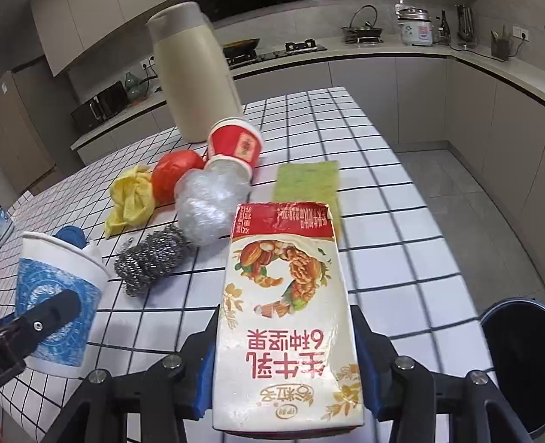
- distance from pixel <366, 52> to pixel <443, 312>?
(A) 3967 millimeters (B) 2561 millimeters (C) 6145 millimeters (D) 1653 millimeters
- D
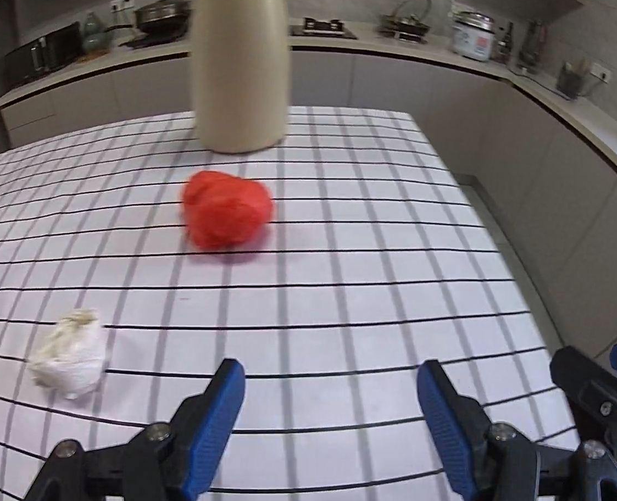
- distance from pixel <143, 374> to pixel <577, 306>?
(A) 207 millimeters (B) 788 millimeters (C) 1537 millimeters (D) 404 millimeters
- C
